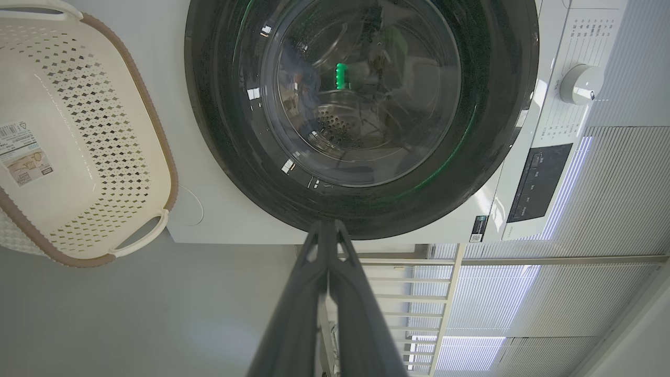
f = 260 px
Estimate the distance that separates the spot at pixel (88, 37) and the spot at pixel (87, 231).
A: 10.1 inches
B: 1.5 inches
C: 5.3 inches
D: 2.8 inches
A: 10.1 inches
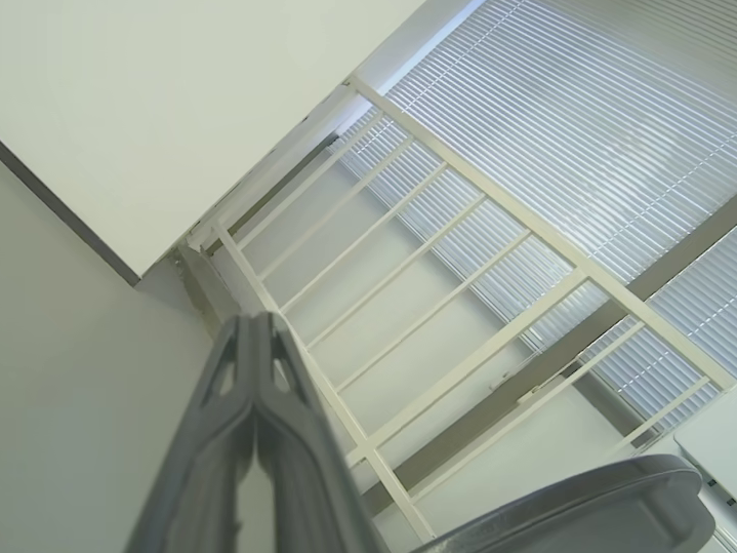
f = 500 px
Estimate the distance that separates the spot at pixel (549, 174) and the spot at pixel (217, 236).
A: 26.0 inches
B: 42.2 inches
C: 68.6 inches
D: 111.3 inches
B: 42.2 inches
